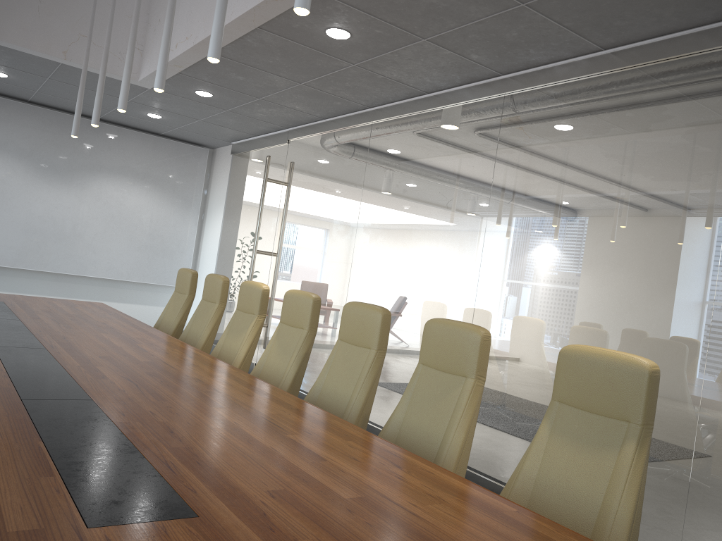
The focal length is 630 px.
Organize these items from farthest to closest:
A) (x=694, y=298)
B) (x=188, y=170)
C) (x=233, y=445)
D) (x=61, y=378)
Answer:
(x=188, y=170), (x=694, y=298), (x=61, y=378), (x=233, y=445)

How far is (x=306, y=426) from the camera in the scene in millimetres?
2632

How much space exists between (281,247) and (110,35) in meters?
3.50

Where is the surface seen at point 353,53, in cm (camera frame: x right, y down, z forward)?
(-6, -191, 548)

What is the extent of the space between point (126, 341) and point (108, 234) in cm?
648

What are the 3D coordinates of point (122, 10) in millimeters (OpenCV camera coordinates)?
(-2760, -3013, 7230)

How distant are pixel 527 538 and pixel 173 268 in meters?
9.82

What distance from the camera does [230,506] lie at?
1656mm

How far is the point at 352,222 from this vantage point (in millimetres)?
7208

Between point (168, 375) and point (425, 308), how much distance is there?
3153mm

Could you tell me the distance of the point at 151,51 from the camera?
707 cm

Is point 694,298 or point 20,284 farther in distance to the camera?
point 20,284

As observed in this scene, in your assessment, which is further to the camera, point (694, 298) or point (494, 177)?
point (494, 177)

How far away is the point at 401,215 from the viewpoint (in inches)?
255

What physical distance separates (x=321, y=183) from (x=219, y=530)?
21.8 feet

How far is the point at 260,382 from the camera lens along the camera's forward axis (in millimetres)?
3491

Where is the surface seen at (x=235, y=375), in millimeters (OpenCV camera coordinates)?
(-723, 602, 3594)

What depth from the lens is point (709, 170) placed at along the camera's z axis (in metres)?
3.97

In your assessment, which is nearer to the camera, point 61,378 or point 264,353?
point 61,378

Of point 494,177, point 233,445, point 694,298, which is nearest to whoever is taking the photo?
point 233,445

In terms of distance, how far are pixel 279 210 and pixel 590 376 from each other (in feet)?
21.9

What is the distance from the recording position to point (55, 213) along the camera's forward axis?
969cm

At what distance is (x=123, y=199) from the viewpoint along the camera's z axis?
1025cm
